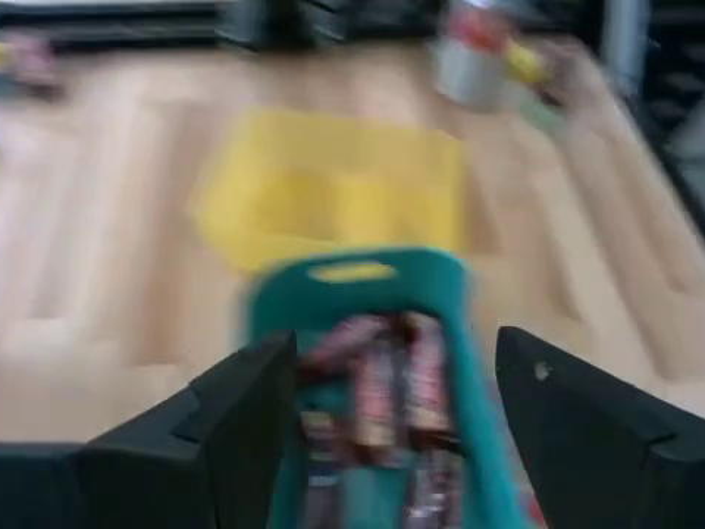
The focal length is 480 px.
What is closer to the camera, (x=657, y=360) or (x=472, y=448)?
(x=472, y=448)

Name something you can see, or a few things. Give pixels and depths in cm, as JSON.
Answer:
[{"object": "bars", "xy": [385, 385], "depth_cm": 30.7}]

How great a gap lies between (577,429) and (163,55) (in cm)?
58.8

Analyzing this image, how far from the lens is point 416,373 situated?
31.1cm

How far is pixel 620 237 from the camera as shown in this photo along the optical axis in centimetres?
41.4

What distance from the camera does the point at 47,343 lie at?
13.82 inches

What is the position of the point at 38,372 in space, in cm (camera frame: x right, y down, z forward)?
(-22.4, 7.7, 33.9)

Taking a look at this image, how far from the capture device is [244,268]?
38.6 cm

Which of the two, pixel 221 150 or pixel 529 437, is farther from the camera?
pixel 221 150

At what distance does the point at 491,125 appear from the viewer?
1.598ft

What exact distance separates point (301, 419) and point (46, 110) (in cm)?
42.2

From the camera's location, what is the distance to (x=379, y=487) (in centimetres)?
29.9

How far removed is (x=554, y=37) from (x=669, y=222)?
28.5 cm

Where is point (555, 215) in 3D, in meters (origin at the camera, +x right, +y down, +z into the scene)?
(0.184, -0.044, 0.426)

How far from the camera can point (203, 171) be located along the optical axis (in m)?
0.45

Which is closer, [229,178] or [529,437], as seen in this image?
[529,437]

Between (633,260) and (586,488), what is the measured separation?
38.9 centimetres

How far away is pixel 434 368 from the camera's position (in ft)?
1.02
